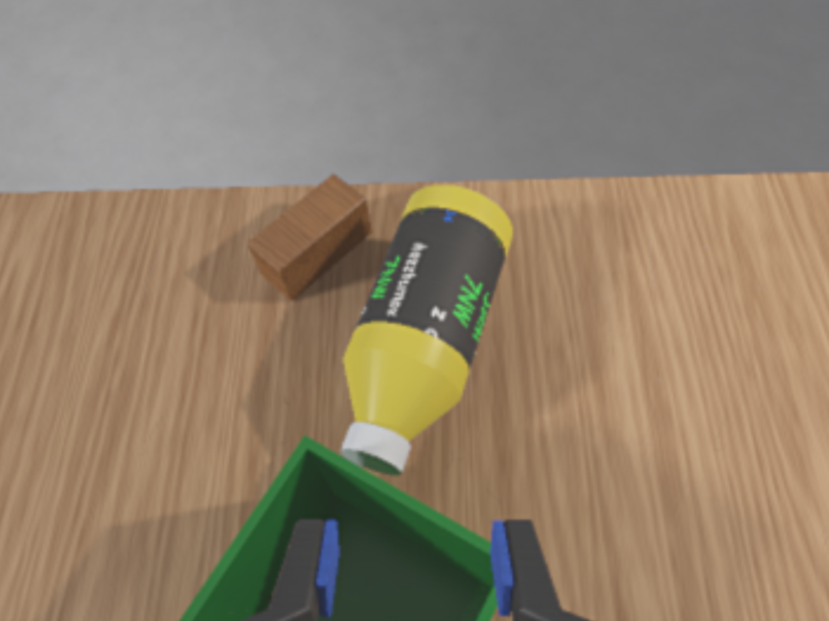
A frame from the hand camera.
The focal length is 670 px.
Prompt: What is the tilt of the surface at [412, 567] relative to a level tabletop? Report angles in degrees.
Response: ~0°.

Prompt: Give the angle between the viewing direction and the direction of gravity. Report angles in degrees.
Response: ~29°.

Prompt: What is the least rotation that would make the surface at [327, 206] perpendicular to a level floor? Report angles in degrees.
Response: ~90°.

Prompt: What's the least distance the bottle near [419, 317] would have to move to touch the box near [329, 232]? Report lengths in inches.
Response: ~0.9 in.

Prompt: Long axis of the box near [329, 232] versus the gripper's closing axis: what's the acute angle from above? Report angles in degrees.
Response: ~46°.

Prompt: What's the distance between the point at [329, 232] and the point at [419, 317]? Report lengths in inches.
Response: ~3.6 in.

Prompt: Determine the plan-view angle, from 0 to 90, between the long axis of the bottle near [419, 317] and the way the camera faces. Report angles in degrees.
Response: ~22°.

